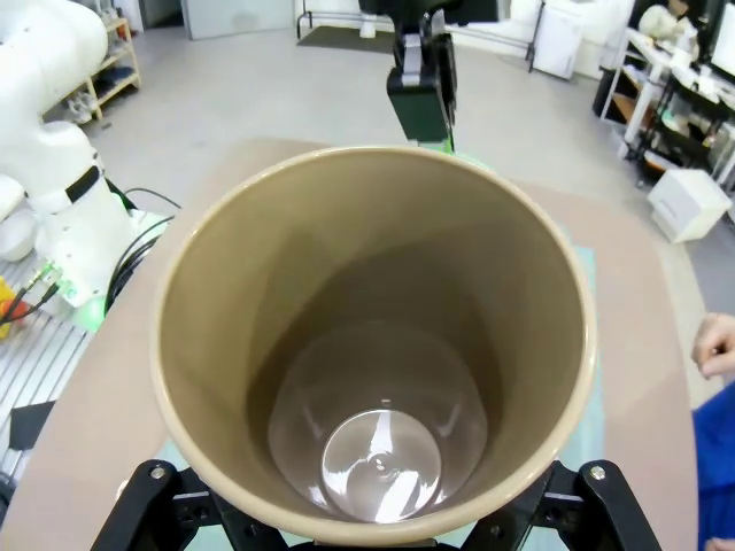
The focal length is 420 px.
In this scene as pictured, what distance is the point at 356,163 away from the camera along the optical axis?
0.12 m

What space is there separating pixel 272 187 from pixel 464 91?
2829mm

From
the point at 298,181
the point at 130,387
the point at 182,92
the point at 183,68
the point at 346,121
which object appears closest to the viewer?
the point at 298,181

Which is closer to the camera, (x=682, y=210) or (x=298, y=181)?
(x=298, y=181)

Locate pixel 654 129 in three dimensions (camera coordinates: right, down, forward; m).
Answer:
(1.652, -0.918, 1.929)

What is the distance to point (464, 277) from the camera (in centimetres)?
12.9

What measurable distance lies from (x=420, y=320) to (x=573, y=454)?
0.22 metres

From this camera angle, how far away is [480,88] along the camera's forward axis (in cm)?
260.5

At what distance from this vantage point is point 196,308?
102 mm

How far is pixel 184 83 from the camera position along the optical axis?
2544 mm

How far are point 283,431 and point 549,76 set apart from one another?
361.7 cm

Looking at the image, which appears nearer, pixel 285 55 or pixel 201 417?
pixel 201 417

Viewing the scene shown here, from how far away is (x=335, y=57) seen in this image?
2811 millimetres

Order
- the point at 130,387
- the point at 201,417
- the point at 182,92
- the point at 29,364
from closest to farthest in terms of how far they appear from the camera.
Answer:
the point at 201,417
the point at 130,387
the point at 29,364
the point at 182,92

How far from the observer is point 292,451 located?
0.15 m

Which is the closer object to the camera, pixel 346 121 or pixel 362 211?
pixel 362 211

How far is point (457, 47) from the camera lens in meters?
3.13

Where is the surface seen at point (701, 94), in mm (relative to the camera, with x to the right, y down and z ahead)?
(1695, -985, 1497)

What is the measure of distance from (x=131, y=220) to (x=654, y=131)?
261.3cm

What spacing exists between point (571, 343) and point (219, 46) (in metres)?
3.83

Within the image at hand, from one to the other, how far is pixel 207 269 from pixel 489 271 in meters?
0.08

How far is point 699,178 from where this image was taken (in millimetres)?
1659

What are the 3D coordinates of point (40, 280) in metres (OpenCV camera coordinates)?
(-0.496, -0.007, 0.483)
